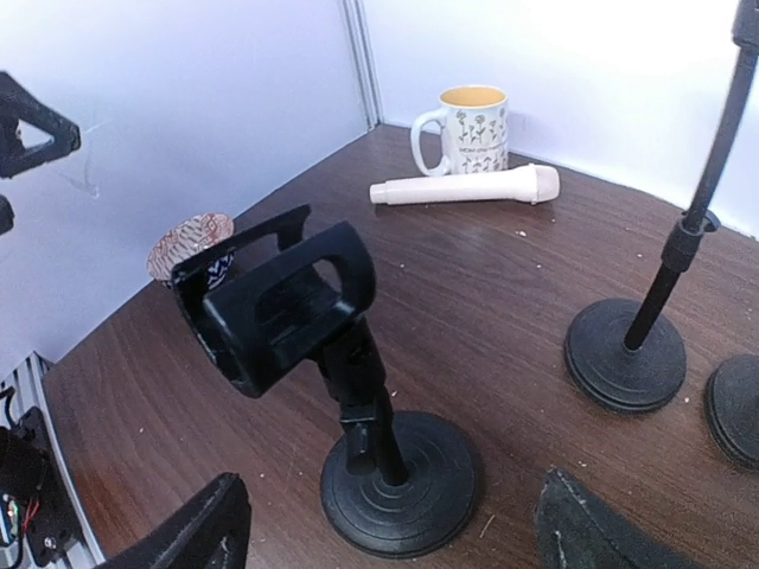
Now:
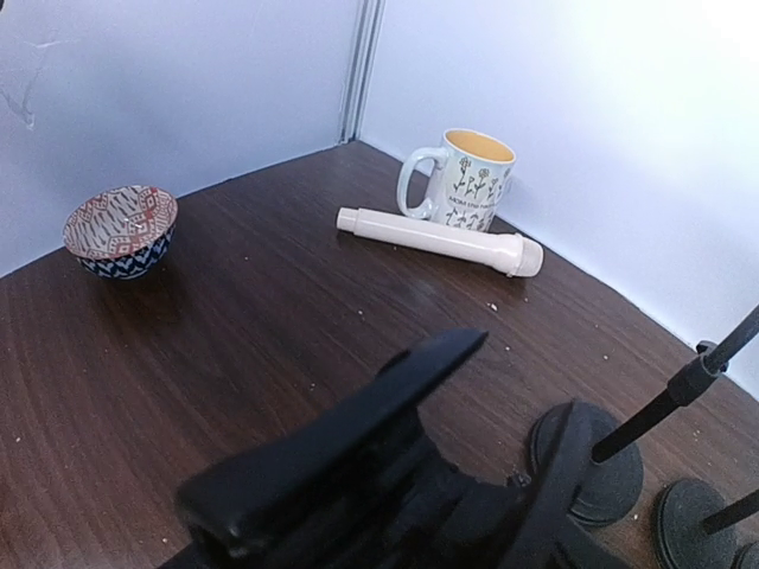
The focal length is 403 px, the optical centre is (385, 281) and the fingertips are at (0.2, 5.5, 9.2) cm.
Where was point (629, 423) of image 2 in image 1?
[647, 303]
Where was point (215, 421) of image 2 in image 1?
[301, 381]
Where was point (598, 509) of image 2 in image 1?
[639, 393]
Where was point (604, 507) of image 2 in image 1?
[645, 391]
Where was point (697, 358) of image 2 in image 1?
[677, 223]
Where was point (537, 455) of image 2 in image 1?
[572, 352]
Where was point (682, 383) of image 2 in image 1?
[671, 251]
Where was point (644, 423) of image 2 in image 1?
[658, 299]
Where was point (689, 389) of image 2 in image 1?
[679, 254]
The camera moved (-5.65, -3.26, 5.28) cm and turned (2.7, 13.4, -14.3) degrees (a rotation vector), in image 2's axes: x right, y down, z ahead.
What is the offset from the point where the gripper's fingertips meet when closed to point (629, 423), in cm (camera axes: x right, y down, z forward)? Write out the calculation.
Same point in image 1: (647, 303)
Lens distortion: too large to triangulate
Depth: about 23.9 cm
Right of the camera: about 17.4 cm
Down from the camera: about 10.1 cm
Offset = (right, down, depth) - fingertips = (17.4, 10.1, 23.9) - (0.2, 5.5, 9.2) = (17.2, 4.6, 14.7) cm
Is that point where the fingertips would close? no
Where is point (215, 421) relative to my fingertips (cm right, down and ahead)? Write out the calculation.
Same point in image 1: (301, 381)
Lens distortion: too large to triangulate
Depth: about 26.0 cm
Right of the camera: about -12.2 cm
Down from the camera: about 10.0 cm
Offset = (right, down, depth) - fingertips = (-12.2, 10.0, 26.0) - (0.2, 5.5, 9.2) = (-12.4, 4.5, 16.8) cm
Is that point where the fingertips would close? no
